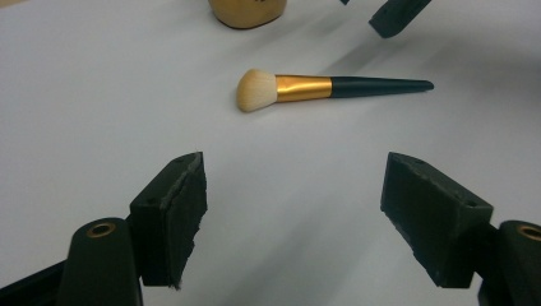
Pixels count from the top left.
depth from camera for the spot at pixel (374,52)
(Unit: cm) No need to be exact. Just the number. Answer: 29
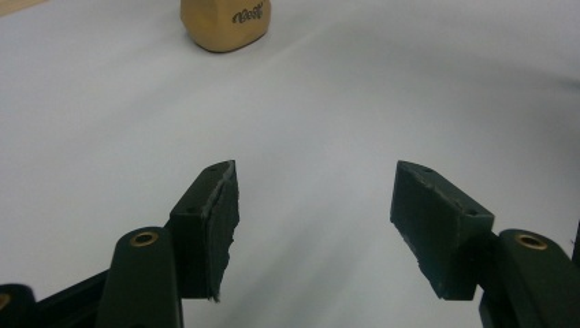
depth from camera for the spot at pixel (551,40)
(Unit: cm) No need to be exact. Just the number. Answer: 35
